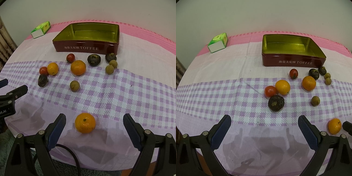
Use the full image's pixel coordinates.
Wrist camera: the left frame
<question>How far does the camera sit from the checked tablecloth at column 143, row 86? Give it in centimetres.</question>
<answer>19.6</answer>
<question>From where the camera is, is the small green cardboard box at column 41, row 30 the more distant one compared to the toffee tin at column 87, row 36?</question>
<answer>yes</answer>
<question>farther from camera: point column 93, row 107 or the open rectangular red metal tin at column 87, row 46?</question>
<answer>open rectangular red metal tin at column 87, row 46</answer>
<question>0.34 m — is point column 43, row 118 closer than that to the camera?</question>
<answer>yes</answer>
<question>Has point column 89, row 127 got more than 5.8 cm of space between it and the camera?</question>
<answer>yes</answer>
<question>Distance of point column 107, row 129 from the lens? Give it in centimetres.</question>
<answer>16.3</answer>
